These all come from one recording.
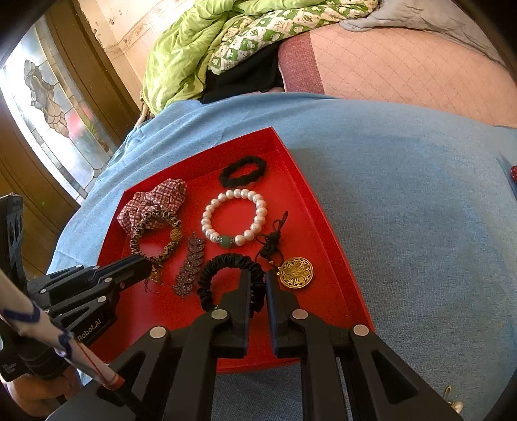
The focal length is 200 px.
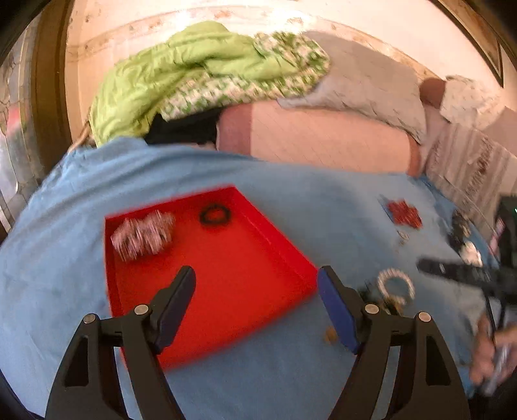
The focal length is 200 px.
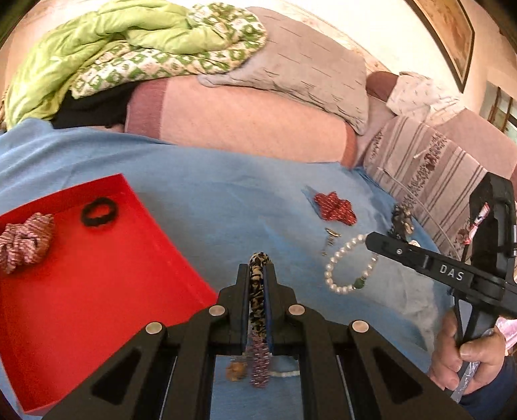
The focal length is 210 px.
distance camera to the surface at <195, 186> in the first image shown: 25.1 cm
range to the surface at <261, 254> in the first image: 15.2 cm
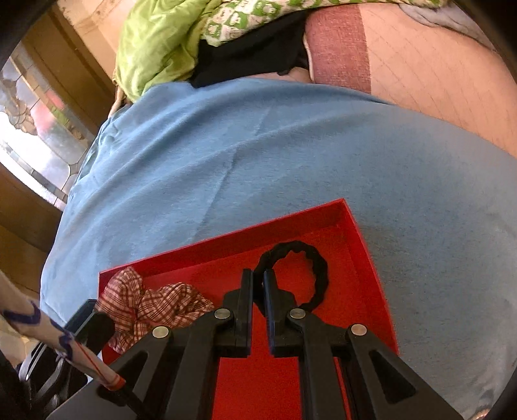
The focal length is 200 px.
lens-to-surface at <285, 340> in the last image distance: 6.6 cm
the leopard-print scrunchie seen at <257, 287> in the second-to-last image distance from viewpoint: 10.8 cm
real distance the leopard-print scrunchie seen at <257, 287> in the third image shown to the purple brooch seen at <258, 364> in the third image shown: 10.8 cm
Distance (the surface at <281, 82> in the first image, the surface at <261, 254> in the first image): 49.5 cm
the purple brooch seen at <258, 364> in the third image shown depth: 15.0 cm
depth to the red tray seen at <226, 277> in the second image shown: 24.3 cm
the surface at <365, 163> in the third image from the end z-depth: 61.3 cm
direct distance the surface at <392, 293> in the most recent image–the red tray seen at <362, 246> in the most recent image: 5.6 cm
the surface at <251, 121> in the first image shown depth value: 32.8 cm
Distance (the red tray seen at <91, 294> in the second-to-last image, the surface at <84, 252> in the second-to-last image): 5.8 cm
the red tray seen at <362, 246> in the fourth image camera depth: 11.2 cm
